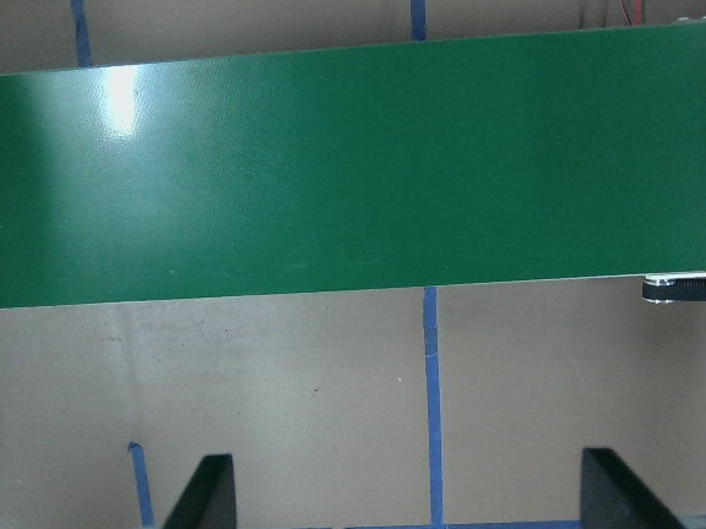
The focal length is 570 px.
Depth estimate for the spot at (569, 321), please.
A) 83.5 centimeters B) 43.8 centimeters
B

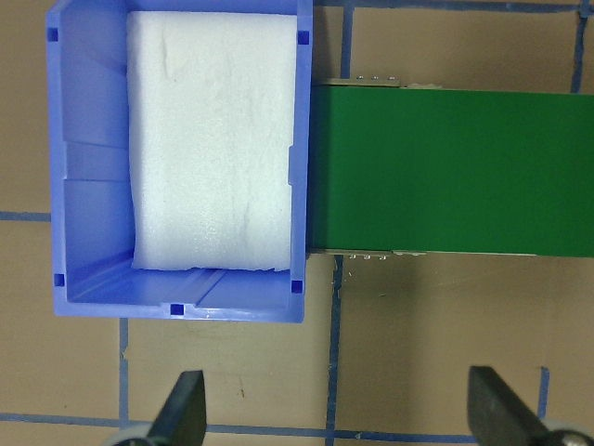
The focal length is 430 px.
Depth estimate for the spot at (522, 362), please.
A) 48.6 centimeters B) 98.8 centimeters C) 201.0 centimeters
A

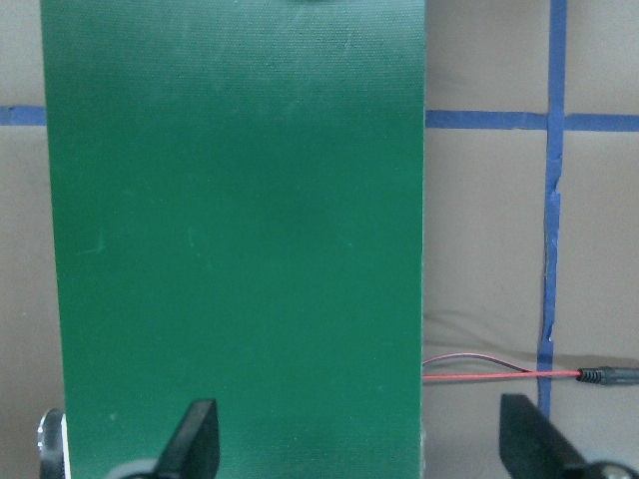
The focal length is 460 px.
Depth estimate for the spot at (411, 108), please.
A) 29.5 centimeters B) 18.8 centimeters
B

